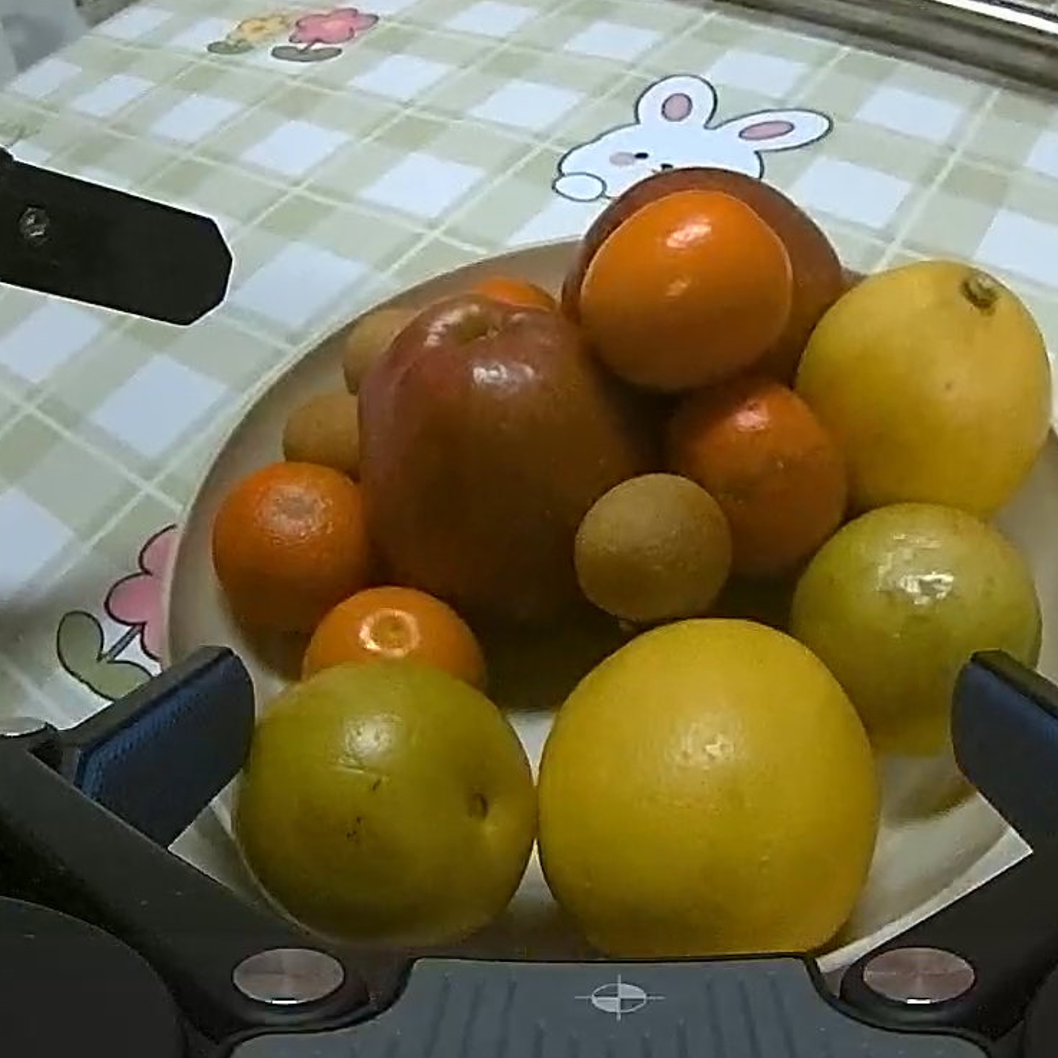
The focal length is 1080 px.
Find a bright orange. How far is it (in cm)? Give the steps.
Position in the image: (683, 298)
Endpoints: (589, 340), (784, 243)
Span in the image = sqrt((784 - 589)^2 + (340 - 243)^2) = 218 px
True span ≈ 3.9 cm
Depth = focal length * true span / span in the image = 1080 * 3.9 / 218 = 19.3 cm
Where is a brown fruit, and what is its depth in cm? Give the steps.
Position in the image: (492, 422)
Endpoints: (412, 585), (570, 322)
Span in the image = sqrt((570 - 412)^2 + (585 - 322)^2) = 307 px
True span ≈ 5.9 cm
Depth = focal length * true span / span in the image = 1080 * 5.9 / 307 = 20.8 cm
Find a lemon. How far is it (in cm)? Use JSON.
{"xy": [707, 790], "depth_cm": 13.6}
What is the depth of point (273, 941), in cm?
6.1
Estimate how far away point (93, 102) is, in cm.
43.5
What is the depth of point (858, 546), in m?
0.186
